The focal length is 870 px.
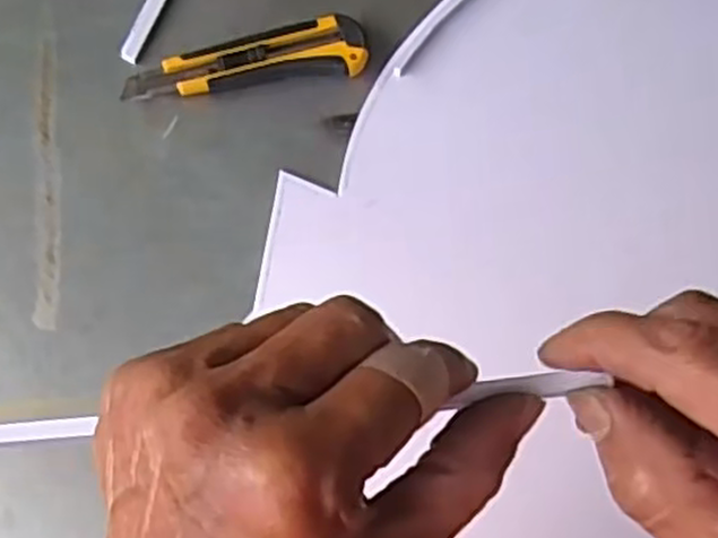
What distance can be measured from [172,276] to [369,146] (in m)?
0.15

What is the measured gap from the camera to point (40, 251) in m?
0.56

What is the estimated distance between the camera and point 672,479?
0.23m

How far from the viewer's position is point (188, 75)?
1.889 feet

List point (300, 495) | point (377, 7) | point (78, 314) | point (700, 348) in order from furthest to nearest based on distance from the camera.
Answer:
point (377, 7)
point (78, 314)
point (700, 348)
point (300, 495)

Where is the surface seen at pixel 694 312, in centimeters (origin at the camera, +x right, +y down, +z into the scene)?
(9.1, 1.2, 24.4)

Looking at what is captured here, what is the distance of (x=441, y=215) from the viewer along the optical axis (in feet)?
1.90

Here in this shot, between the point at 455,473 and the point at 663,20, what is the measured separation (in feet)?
1.50

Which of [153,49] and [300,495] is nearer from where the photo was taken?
[300,495]

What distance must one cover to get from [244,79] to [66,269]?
0.17 metres

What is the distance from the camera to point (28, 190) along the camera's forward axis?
1.845ft

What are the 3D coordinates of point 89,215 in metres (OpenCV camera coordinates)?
(-0.178, -0.035, 0.562)

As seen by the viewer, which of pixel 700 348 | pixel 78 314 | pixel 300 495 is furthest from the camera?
pixel 78 314

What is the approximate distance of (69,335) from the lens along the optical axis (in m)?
0.55

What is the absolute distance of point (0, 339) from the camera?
54.6 cm

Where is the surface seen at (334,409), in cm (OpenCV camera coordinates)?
(-0.6, 3.3, 20.5)

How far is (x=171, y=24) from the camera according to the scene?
23.34 inches

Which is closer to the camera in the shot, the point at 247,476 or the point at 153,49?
the point at 247,476

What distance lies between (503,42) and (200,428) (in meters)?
0.45

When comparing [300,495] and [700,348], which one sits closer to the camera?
[300,495]

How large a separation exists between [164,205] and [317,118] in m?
0.12

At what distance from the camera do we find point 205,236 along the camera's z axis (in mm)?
563

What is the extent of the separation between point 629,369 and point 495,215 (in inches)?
13.94
